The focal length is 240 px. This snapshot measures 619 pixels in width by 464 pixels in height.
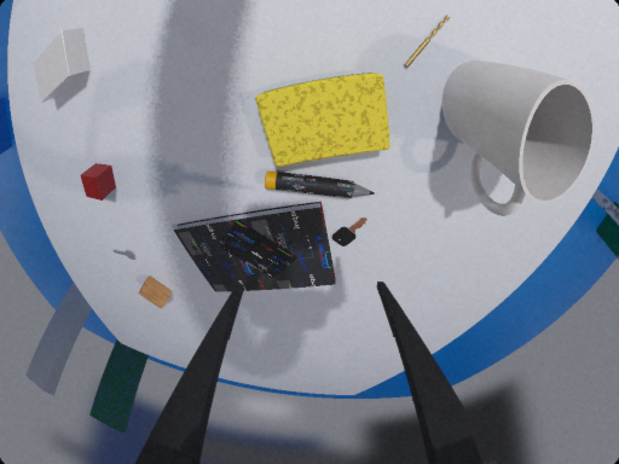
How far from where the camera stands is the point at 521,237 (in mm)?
268

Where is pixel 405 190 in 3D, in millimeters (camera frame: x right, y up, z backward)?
(101, 44, -235)

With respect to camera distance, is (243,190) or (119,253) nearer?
(243,190)

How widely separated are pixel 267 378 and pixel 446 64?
0.895 metres

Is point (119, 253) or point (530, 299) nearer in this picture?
point (119, 253)

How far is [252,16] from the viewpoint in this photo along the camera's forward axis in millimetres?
133

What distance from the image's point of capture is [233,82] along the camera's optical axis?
172mm

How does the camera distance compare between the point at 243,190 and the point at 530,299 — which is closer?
the point at 243,190

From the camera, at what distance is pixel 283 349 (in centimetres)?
50.9

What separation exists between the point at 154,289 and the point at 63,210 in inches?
9.36

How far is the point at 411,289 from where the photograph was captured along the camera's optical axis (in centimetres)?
34.4

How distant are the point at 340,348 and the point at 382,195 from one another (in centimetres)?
39.5

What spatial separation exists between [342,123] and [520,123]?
4.99 inches

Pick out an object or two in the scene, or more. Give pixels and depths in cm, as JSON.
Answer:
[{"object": "book", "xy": [276, 226], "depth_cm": 25.7}, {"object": "mug", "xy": [503, 121], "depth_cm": 9.9}, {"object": "sponge", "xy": [325, 117], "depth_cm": 16.8}, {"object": "marker", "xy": [314, 185], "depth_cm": 21.8}, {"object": "card", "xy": [255, 249], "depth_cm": 28.0}, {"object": "block", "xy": [98, 181], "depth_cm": 20.0}]

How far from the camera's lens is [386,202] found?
9.70 inches

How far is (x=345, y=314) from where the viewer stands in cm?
39.3

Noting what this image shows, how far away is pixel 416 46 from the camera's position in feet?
0.469

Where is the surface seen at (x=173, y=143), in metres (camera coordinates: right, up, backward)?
(-0.140, 0.092, -0.207)
